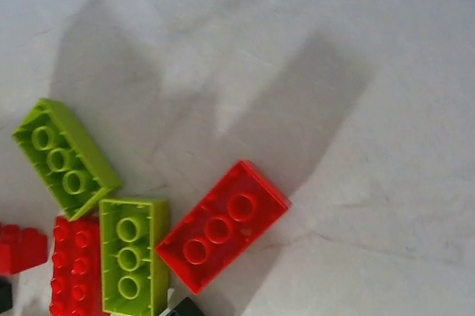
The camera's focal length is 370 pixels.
Is it true or false that the green brick at (134,256) lies on the side of the red brick at (221,225) opposite the right? true
If a tool must reach the red brick at (221,225) from the side not facing the green brick at (134,256), is that left or right, from the camera's view? right
